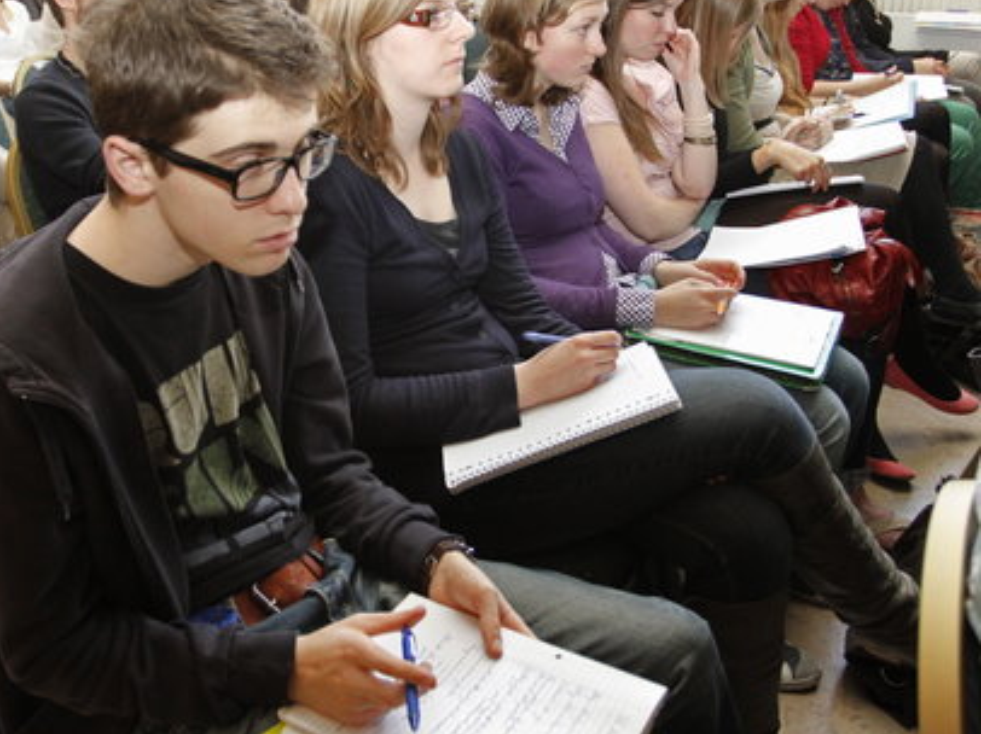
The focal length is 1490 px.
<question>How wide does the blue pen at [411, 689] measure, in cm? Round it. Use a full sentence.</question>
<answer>To fit around the blue pen at [411, 689], the fingers should spread 1cm.</answer>
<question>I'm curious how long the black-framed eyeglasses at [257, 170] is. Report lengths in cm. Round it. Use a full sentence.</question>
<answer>Taking its longest dimension, the black-framed eyeglasses at [257, 170] measures about 17cm.</answer>
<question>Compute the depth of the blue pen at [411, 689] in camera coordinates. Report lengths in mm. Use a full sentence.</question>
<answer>The blue pen at [411, 689] lies at roughly 1324mm from the camera.</answer>
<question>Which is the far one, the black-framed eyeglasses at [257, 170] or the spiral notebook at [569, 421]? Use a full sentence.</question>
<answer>Of the black-framed eyeglasses at [257, 170] and the spiral notebook at [569, 421], the more remote from the camera is the spiral notebook.</answer>
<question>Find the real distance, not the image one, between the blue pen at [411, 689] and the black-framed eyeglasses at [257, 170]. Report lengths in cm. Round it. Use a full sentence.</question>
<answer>A string stretched from the blue pen at [411, 689] to the black-framed eyeglasses at [257, 170] would measure 48cm.</answer>
